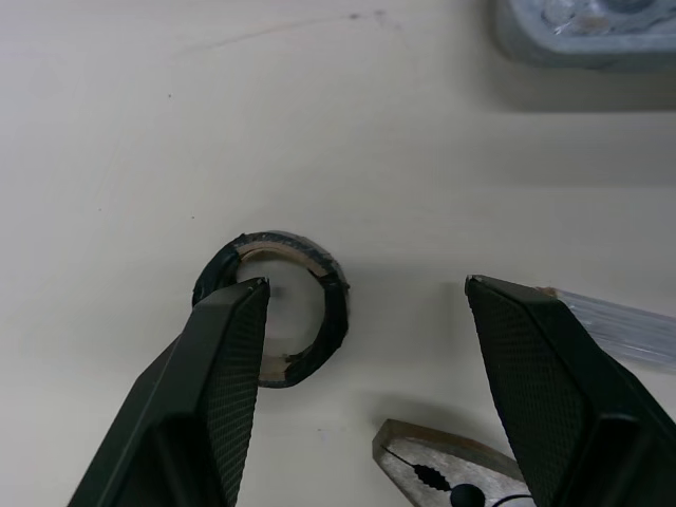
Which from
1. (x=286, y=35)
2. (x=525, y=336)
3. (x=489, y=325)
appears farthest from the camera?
(x=286, y=35)

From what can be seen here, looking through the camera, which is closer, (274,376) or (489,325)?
(489,325)

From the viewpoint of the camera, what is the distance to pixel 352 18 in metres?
0.11

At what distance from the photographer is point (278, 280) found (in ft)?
0.38

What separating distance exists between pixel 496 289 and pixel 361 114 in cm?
5.9

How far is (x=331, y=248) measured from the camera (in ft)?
0.38

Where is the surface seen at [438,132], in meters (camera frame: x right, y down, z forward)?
(0.028, -0.033, 0.112)

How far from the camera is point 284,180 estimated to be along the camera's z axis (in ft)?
0.38

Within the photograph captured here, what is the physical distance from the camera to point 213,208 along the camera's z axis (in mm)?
120

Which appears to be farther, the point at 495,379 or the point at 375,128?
the point at 375,128

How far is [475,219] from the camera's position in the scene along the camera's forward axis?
0.11 metres

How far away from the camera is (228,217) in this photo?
0.12 meters

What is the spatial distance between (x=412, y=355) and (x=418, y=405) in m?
0.01

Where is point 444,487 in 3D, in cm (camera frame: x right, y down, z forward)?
(2.8, 6.0, 10.6)

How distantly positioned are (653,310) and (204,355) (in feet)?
0.36

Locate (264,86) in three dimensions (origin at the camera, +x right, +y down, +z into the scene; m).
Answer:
(-0.020, -0.048, 0.117)

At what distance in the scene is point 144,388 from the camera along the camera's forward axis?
6.4 centimetres

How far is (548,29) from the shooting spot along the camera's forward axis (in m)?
0.09

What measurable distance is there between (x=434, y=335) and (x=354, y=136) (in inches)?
2.32

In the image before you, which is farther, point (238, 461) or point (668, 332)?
point (668, 332)

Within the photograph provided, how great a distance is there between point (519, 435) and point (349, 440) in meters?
0.06

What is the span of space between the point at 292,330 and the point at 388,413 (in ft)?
0.12

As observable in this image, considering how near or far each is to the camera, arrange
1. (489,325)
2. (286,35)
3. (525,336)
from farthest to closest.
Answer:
1. (286,35)
2. (489,325)
3. (525,336)
